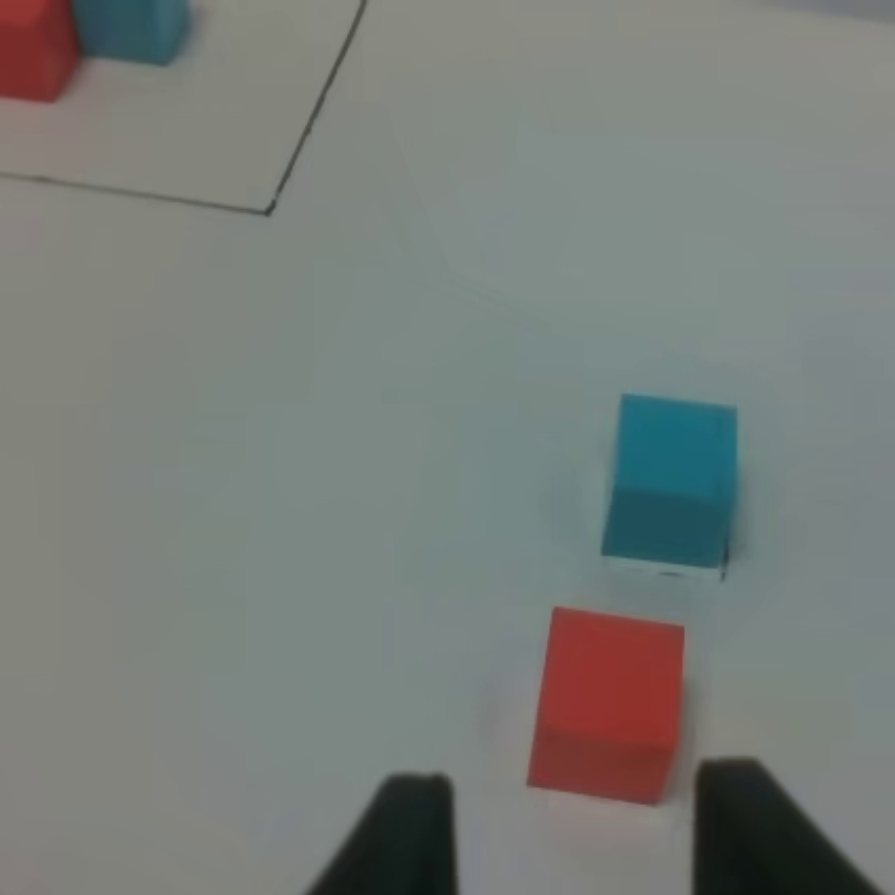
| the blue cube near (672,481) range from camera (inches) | 15.8 |
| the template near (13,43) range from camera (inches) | 20.7 |
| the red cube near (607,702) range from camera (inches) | 13.6 |
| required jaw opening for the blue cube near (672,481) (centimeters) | 3.9 |
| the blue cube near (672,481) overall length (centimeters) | 5.5 |
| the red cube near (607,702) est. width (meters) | 0.039 |
